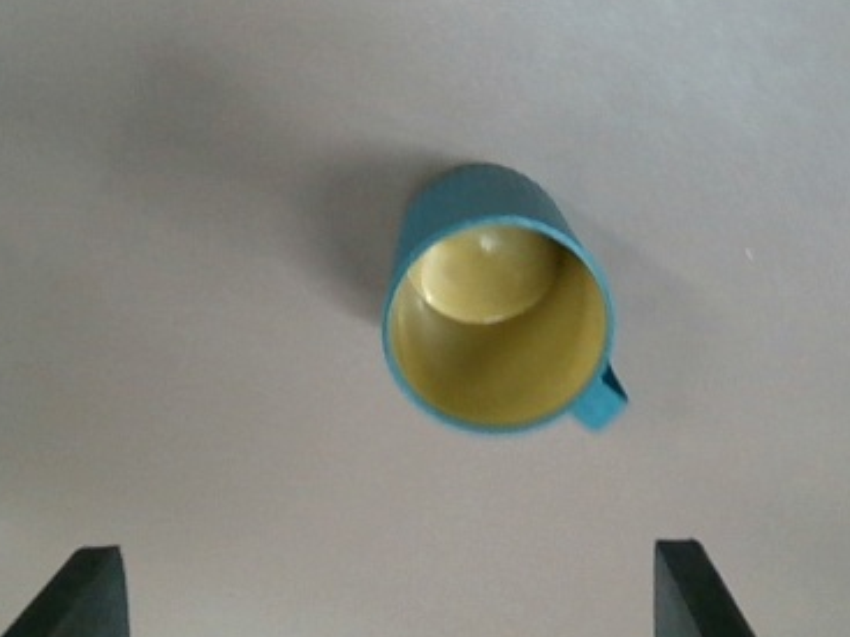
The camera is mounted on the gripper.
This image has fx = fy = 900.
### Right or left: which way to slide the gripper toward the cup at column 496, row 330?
right

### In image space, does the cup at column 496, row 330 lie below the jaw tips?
no

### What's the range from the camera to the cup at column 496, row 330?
0.390 meters

